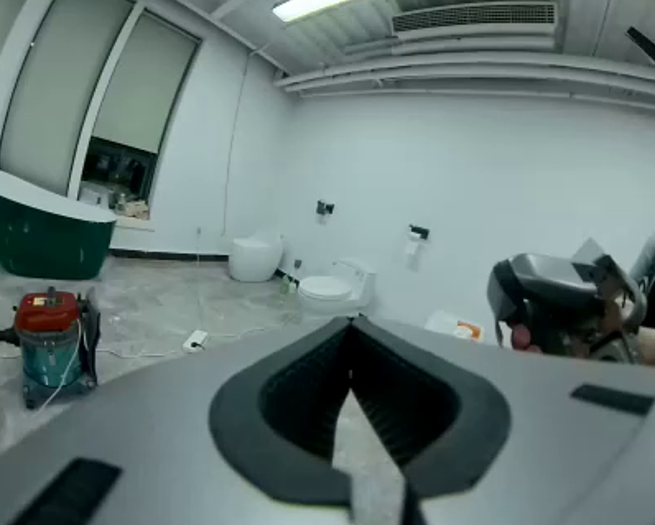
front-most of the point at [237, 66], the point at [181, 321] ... point at [181, 321]
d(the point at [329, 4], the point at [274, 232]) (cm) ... 247
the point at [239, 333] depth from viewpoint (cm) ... 188
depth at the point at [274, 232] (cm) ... 304
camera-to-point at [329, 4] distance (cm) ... 123
